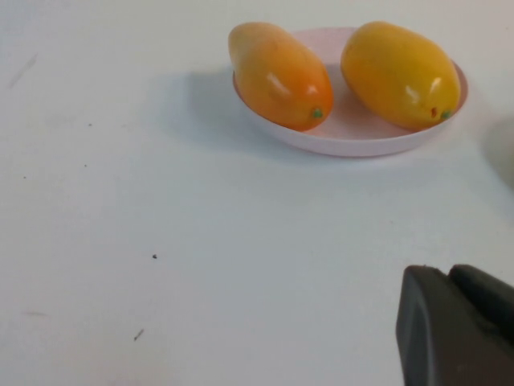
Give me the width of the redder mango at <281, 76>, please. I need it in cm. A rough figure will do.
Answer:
Somewhere near 6 cm.
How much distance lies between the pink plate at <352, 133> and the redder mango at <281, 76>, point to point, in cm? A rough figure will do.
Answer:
Close to 7 cm.
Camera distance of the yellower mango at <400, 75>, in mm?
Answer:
Somewhere near 338 mm.
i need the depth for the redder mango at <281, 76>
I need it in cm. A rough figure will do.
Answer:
The redder mango at <281, 76> sits about 33 cm away.
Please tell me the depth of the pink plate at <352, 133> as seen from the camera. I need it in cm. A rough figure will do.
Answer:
Roughly 37 cm from the viewpoint.
